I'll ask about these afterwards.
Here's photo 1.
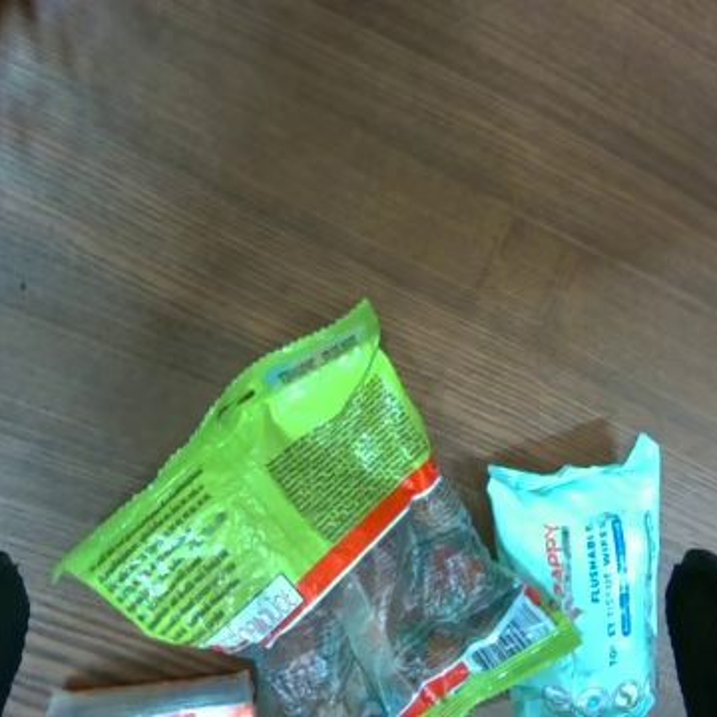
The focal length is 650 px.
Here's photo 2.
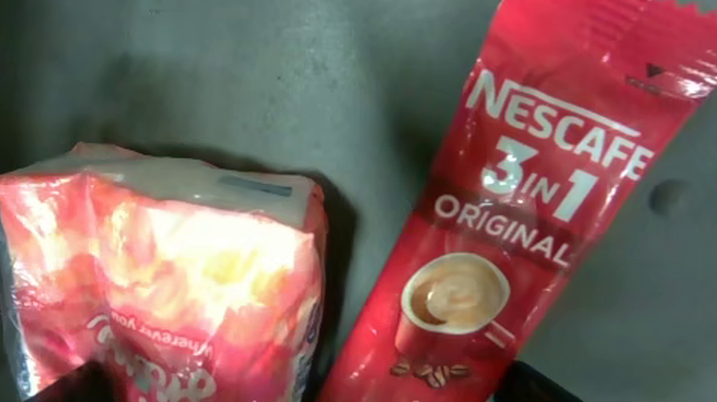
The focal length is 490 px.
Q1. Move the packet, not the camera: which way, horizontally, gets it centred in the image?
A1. Right

